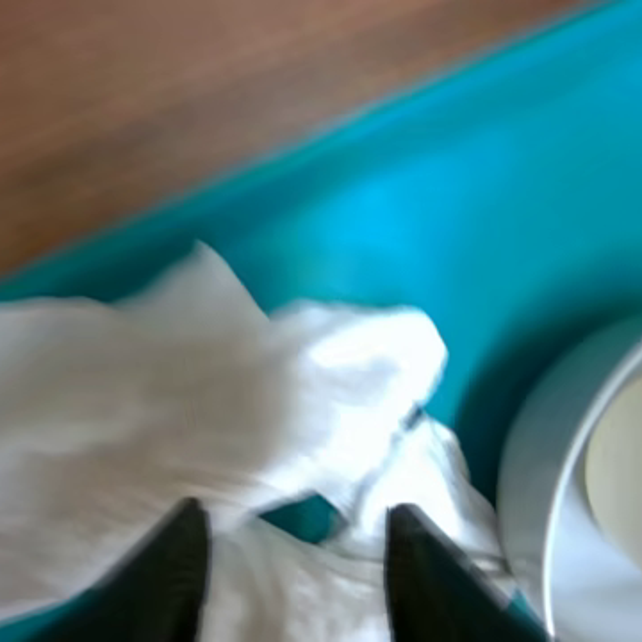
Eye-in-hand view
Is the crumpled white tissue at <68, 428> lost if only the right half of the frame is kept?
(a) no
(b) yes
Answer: b
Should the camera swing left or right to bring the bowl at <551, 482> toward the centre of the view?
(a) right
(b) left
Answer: a
